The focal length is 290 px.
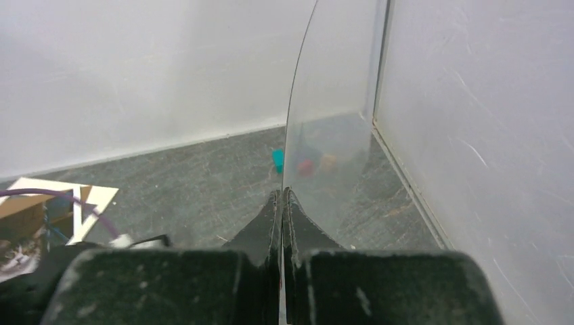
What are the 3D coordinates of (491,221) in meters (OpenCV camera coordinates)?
(0.307, 0.087, 0.432)

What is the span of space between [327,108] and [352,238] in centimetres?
37.8

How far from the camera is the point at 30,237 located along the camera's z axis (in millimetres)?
619

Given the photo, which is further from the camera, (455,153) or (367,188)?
(367,188)

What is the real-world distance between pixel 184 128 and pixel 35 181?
1.299 ft

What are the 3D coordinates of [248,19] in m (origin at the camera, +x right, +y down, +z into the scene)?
(-0.078, -0.300, 0.605)

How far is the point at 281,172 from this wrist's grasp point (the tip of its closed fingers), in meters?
0.525

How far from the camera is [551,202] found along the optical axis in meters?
0.334

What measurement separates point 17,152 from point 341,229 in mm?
819

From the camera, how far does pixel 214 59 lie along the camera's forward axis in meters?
0.653

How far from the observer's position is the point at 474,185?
45.5 centimetres

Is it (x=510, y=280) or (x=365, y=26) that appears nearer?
(x=510, y=280)

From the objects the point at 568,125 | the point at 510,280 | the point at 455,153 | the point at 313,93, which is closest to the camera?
the point at 568,125

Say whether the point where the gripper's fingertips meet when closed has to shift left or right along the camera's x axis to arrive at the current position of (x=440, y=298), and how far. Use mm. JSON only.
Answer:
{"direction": "right", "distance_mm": 18}

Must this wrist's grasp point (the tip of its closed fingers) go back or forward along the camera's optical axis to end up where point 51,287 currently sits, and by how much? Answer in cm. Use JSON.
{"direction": "forward", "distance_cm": 11.9}

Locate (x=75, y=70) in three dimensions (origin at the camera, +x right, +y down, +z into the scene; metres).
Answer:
(-0.448, -0.198, 0.619)

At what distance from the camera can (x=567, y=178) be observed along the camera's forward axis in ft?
1.018

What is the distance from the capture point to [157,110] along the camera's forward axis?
717mm

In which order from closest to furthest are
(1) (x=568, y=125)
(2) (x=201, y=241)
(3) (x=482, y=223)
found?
(1) (x=568, y=125), (3) (x=482, y=223), (2) (x=201, y=241)

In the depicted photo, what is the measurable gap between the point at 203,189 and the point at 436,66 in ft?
1.722

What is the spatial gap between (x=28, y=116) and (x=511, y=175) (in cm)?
94.8

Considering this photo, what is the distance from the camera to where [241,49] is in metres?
0.647

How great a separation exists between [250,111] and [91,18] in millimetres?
378

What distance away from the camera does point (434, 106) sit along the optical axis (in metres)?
0.521

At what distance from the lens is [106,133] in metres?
0.739

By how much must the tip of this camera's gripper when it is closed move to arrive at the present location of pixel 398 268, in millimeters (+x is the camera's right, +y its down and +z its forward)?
(14, -5, -117)
